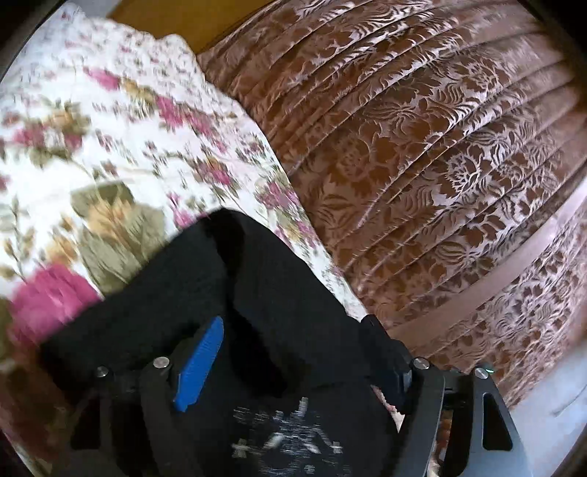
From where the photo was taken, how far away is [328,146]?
20.60 inches

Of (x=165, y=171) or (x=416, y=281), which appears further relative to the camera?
(x=416, y=281)

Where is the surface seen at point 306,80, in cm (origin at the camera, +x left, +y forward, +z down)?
(-3.4, 42.4, -42.3)

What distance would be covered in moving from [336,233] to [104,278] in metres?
0.556

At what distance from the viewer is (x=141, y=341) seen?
8.8 centimetres

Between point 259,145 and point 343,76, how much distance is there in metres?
0.273

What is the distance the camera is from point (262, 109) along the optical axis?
485 mm

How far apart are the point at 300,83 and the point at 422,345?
89.5 cm

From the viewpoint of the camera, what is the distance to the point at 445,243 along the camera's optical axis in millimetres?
534

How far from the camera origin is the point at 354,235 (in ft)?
1.927

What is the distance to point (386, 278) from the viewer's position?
614mm

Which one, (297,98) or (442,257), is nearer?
(297,98)

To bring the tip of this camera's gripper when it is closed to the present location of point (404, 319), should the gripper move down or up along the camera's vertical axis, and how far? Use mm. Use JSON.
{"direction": "down", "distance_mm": 169}

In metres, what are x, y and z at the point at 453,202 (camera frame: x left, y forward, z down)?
(-0.423, 0.469, -0.138)

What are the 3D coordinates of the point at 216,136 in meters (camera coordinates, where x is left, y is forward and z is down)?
(0.130, 0.336, -0.205)

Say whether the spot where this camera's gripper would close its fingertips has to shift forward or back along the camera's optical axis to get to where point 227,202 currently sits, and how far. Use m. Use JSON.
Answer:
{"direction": "forward", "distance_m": 0.154}

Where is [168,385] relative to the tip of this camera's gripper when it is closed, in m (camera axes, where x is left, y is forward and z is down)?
(0.040, -0.073, 0.008)

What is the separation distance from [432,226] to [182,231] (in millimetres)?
601

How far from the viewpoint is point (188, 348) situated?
0.256ft

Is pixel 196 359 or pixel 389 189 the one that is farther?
pixel 389 189

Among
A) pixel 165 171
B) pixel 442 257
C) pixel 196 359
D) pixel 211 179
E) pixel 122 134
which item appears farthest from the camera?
pixel 442 257

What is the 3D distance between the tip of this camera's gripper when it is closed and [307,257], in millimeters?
296

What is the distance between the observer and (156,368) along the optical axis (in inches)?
2.46

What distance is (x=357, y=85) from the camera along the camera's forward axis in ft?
1.326

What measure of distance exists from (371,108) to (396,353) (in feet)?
1.892

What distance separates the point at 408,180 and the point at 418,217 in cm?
9.8

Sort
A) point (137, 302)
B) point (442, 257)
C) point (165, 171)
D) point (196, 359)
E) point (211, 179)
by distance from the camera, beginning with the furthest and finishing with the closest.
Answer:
point (442, 257) → point (211, 179) → point (165, 171) → point (137, 302) → point (196, 359)
